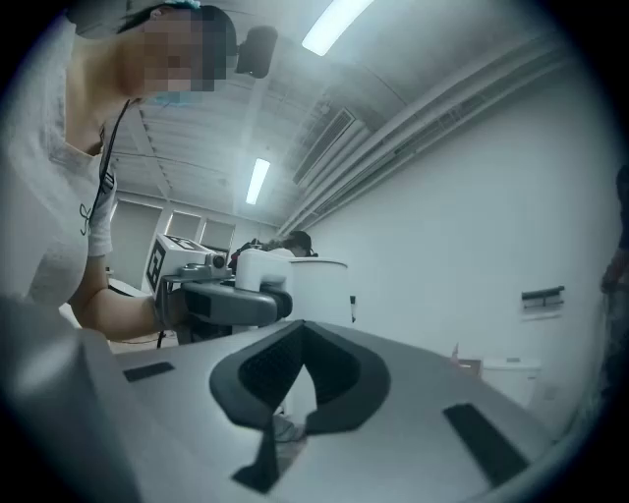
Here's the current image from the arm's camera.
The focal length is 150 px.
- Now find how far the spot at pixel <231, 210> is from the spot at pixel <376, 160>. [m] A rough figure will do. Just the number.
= 2.7
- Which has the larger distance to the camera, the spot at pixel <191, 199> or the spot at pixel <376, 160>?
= spot at pixel <191, 199>
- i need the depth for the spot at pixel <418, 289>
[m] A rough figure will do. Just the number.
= 1.1
